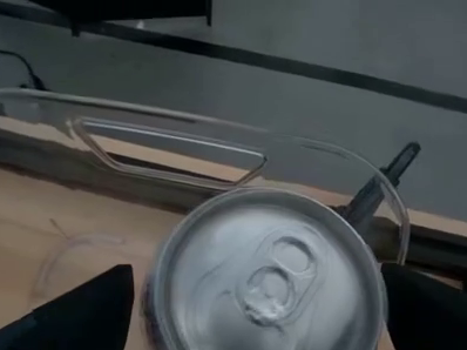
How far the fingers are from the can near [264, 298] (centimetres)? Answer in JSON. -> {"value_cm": 1.5}
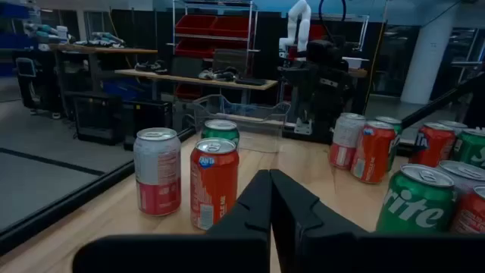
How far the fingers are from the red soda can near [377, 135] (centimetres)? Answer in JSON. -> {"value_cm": 44.6}
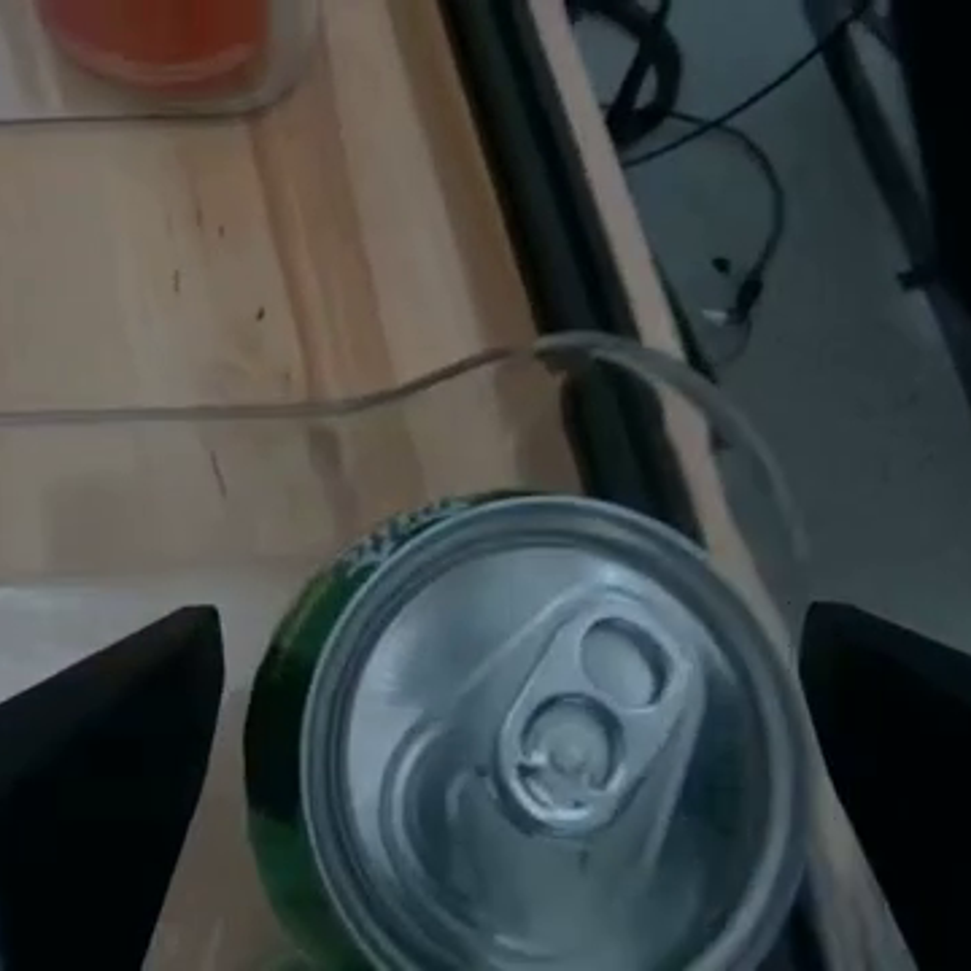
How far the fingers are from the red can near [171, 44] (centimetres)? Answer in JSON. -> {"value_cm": 18.3}
